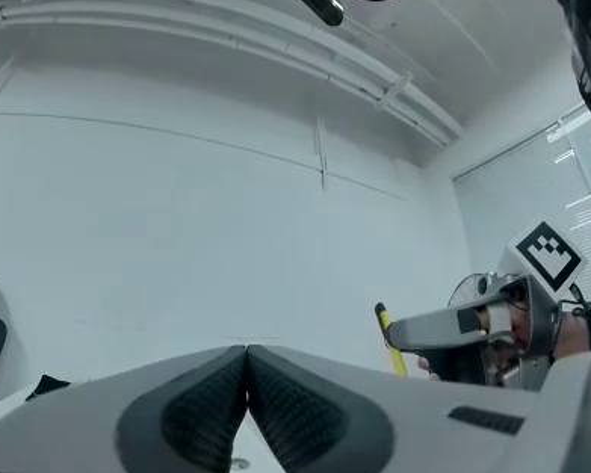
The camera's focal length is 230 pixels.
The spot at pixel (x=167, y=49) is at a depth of 50.7in.
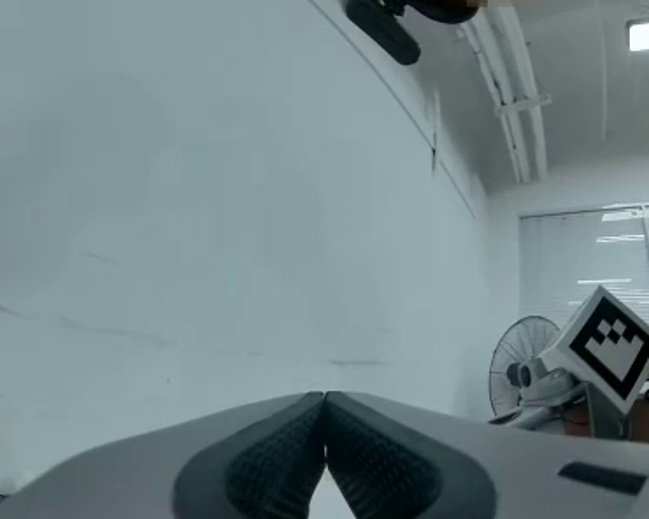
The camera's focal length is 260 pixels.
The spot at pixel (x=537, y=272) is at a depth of 81.7in.
